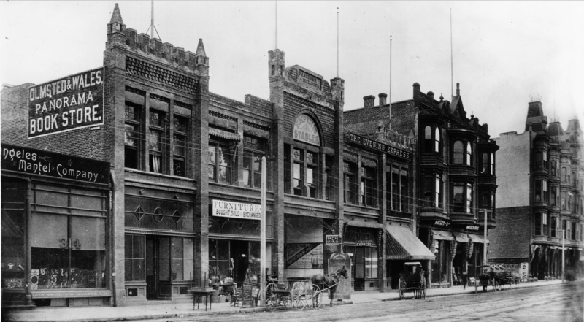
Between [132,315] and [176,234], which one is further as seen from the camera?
[176,234]

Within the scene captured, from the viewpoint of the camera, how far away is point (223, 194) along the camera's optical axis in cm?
2945

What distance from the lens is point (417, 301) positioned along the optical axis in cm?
3228

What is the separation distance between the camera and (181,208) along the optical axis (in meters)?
27.6

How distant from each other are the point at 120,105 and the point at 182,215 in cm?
588

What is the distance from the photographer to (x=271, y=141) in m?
33.1

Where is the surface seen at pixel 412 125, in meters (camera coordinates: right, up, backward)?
(9.23, 2.75, -47.28)

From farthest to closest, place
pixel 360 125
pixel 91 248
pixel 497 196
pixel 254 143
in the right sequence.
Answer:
pixel 497 196 > pixel 360 125 > pixel 254 143 > pixel 91 248

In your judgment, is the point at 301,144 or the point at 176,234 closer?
the point at 176,234

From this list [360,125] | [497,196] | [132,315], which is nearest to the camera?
[132,315]

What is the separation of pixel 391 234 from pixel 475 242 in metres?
16.5

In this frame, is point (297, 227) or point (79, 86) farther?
point (297, 227)

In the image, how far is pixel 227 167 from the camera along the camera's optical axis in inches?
1201

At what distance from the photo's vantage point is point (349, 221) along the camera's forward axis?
3900 cm

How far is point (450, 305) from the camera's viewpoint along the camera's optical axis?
2861cm

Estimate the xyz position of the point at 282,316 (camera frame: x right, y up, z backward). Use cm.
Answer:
(-34, -541, -2139)

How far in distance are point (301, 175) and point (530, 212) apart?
40.3m

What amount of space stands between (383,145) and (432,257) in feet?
29.0

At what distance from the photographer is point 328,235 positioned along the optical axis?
34.5 metres

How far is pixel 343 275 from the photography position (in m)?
28.4

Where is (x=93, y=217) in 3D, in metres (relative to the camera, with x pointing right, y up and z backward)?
(-7.64, -2.16, -23.64)

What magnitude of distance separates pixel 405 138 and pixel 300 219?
13519 mm

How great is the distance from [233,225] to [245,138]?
4.62 metres
